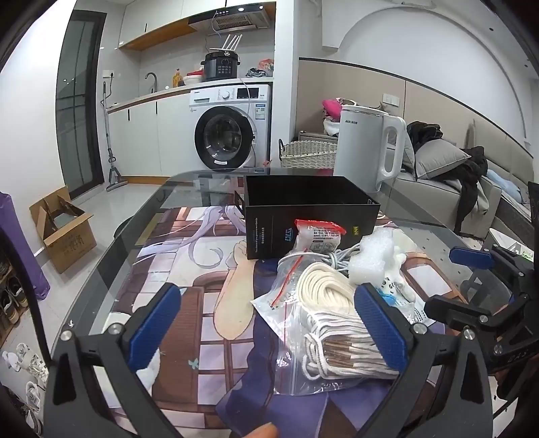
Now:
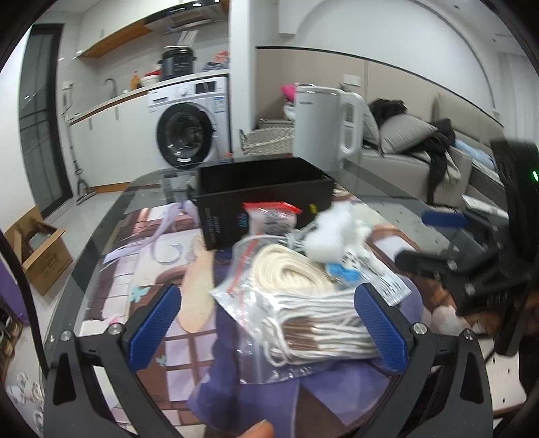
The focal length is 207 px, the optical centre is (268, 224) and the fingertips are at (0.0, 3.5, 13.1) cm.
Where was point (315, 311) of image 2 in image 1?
[353, 331]
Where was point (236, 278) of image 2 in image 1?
[281, 292]
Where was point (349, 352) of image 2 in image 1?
[379, 372]
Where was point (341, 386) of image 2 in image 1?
[365, 403]
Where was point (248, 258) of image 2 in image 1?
[293, 273]
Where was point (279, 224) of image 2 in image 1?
[324, 243]
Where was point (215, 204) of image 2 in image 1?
[263, 215]
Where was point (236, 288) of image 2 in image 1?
[279, 301]
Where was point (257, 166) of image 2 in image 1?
[307, 183]
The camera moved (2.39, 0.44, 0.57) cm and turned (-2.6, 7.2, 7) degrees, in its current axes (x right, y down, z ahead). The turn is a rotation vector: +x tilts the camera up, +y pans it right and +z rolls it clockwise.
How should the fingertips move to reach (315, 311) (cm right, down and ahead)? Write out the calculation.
Match in image 1: (353, 331)
Lens distortion: too large to triangulate
Depth by eye ~ 14.5 cm
Right of the camera ~ 3.6 cm
Down from the camera ~ 6.7 cm
From the fingertips = (right, down, depth) - fingertips = (3.6, 6.7, 14.5) - (0.0, 3.5, 13.1) = (3.6, 3.2, 1.4) cm
Between the fingers? no
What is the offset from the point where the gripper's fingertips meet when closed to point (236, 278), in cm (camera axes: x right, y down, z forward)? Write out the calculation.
Match in image 1: (281, 292)
Lens distortion: small
With the camera's turn undone = (281, 292) rotated by (2.6, -7.2, -7) degrees = (263, 281)
Disparity in x = 263 - 236 = 27 px
Pixels from centre = 263 - 268 = -5 px
Depth = (focal length * move right - pixels from centre * move ahead) / disparity = (207 * 2.39 - (-5) * 0.57) / 27 = (494.73 - (-2.85)) / 27 = 497.58 / 27 = 18.4 cm
Right of the camera ~ -2.9 cm
Down from the camera ~ 5.0 cm
From the fingertips = (right, down, depth) - fingertips = (-2.9, 5.0, 18.4) - (0.0, 3.5, 13.1) = (-2.9, 1.5, 5.3) cm
Between the fingers? no
